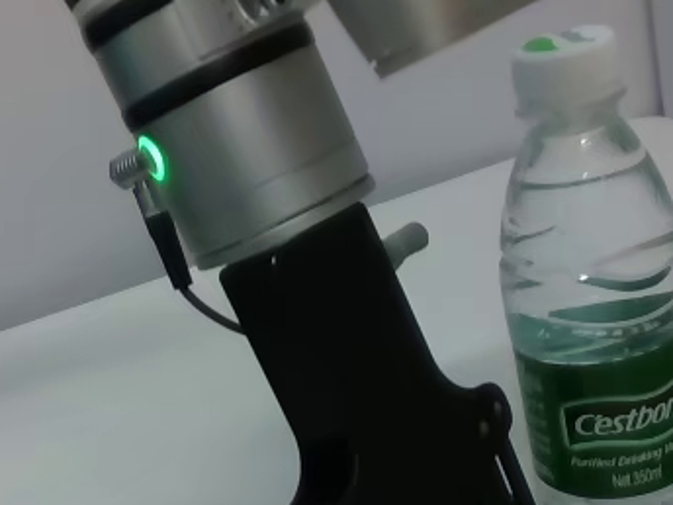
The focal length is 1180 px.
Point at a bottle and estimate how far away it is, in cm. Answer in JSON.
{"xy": [595, 286], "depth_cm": 37.5}
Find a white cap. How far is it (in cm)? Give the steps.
Pixel: (570, 69)
Endpoints: (512, 78), (616, 59)
Size in pixels = √((616 - 512)² + (78 - 59)²) = 106 px
True size ≈ 3.0 cm
Depth = focal length × true size / size in pixels = 1180 × 3.0 / 106 = 33.4 cm
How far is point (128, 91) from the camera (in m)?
0.304
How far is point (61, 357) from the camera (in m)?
0.726
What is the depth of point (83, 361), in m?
0.712
